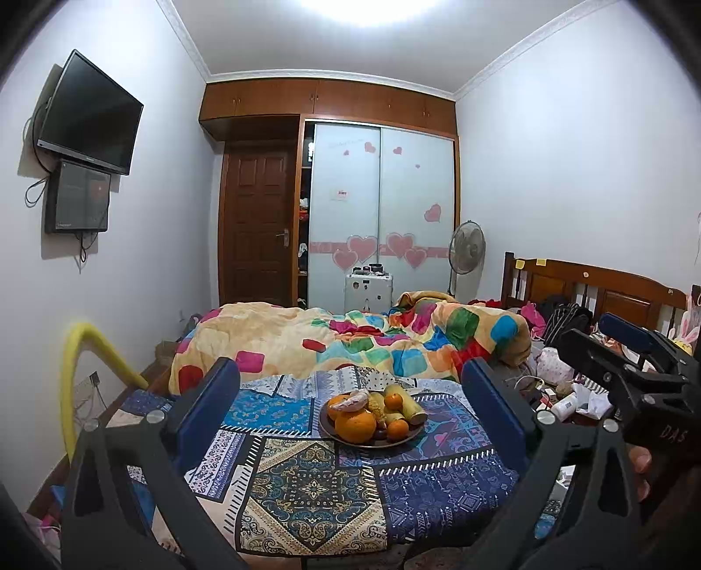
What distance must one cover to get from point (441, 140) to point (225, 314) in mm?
2472

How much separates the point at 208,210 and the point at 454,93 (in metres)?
2.932

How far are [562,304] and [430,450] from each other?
4.025ft

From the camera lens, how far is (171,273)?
1802 millimetres

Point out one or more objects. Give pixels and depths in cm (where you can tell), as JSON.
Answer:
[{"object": "yellow padded rail", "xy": [108, 352]}, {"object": "colourful quilt", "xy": [351, 342]}, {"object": "patterned blue cloth", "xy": [307, 487], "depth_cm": 29.1}]

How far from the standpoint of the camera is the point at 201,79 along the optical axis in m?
1.680

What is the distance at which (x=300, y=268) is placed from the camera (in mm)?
2371

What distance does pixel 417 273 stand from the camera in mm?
2446

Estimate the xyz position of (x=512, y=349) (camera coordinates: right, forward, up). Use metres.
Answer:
(0.584, 0.831, -0.242)

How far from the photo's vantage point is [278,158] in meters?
2.690

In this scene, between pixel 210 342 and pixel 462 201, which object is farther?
pixel 462 201

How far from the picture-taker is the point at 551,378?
820mm

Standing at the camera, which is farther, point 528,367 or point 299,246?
point 299,246

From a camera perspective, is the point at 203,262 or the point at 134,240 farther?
the point at 203,262

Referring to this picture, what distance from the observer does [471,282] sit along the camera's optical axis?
2.250m

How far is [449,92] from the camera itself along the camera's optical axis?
7.113 ft

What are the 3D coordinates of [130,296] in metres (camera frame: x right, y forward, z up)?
(-1.335, 1.222, -0.083)

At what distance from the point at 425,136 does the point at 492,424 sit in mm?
2740
